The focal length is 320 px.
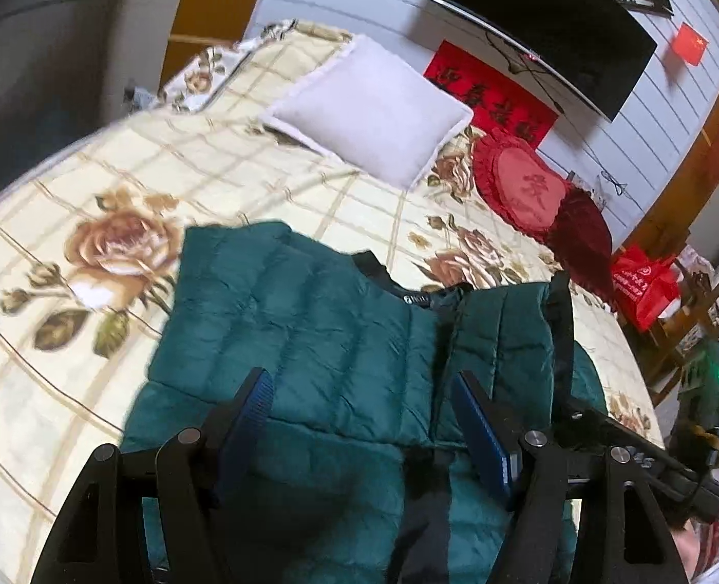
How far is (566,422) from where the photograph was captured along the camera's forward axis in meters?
0.161

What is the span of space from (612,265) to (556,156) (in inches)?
24.74

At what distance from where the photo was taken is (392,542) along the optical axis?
177 millimetres

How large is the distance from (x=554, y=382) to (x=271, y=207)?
1.323ft

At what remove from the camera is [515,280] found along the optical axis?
1.959 ft

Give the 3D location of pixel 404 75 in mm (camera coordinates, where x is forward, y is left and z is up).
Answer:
(668, -114, 556)

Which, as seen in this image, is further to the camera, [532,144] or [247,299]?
[532,144]

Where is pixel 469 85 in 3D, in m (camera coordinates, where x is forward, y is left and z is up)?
(0.863, -0.373, 0.707)

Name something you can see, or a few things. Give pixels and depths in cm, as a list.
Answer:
- cream rose-print cover (108, 194): 31.9 cm
- white pillow (375, 112): 64.0 cm

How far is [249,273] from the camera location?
268 mm

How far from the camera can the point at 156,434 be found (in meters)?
0.167

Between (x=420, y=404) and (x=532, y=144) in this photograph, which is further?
(x=532, y=144)

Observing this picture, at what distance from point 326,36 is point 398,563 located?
1096mm

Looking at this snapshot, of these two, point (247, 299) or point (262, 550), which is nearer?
point (262, 550)

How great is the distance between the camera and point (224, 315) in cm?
23.5

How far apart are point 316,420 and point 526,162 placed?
3.603 ft

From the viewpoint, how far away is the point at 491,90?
85.9 cm

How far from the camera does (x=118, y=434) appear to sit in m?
0.170
